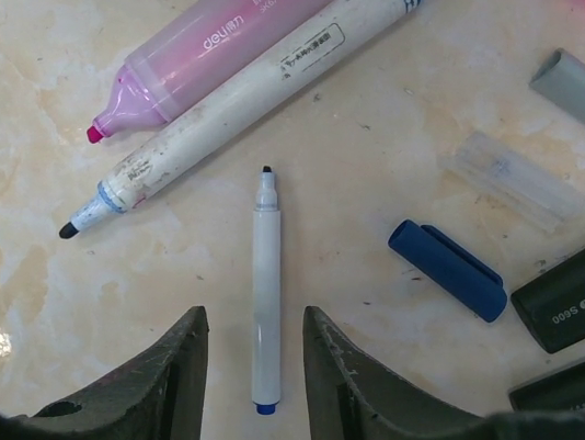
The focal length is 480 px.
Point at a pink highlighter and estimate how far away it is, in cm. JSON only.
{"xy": [243, 17], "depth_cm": 13.7}
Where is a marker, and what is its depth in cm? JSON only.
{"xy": [373, 6], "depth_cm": 13.5}
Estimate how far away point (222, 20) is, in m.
0.138
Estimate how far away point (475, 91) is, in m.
0.149
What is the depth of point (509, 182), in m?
0.149
